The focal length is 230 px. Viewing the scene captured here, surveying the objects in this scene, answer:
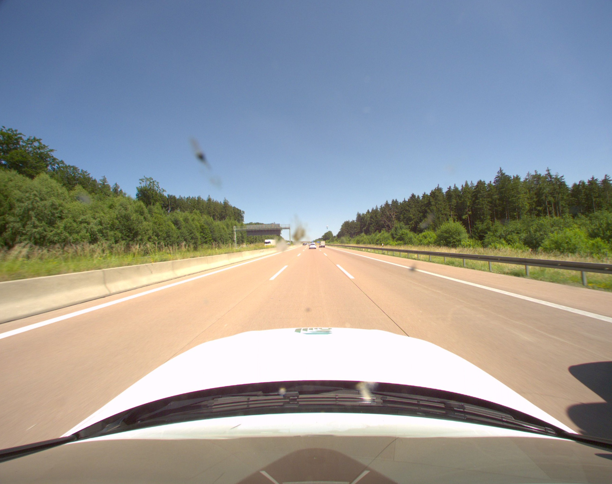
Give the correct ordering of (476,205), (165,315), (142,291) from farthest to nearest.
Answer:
(476,205) > (142,291) > (165,315)

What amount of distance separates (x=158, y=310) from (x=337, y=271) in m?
8.38

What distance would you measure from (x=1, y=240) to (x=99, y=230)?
1013 centimetres

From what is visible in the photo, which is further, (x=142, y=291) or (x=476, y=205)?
(x=476, y=205)

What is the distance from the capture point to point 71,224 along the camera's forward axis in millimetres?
33154

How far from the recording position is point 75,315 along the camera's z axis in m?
5.14

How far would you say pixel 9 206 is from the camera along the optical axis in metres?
30.5

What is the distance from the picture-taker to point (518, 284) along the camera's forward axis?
25.1 feet

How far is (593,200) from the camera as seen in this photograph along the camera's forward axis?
7817 cm

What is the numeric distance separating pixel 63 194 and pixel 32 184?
944cm

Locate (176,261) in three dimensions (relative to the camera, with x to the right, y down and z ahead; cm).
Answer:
(-648, 97, 1112)

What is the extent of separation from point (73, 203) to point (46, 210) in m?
4.34

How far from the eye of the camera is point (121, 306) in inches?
230

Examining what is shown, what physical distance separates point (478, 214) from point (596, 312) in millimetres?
91493

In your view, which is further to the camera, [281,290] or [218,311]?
[281,290]

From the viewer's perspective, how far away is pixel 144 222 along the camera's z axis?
51620 mm

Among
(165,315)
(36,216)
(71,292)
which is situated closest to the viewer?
(165,315)

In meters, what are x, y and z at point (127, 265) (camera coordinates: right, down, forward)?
(-6.74, 0.92, 8.45)

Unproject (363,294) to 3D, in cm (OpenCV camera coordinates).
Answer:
(157, 154, 670)

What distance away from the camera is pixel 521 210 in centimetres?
7799

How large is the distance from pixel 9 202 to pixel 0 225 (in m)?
3.11

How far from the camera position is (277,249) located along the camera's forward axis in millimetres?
42907

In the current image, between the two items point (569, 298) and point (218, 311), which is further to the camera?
point (569, 298)
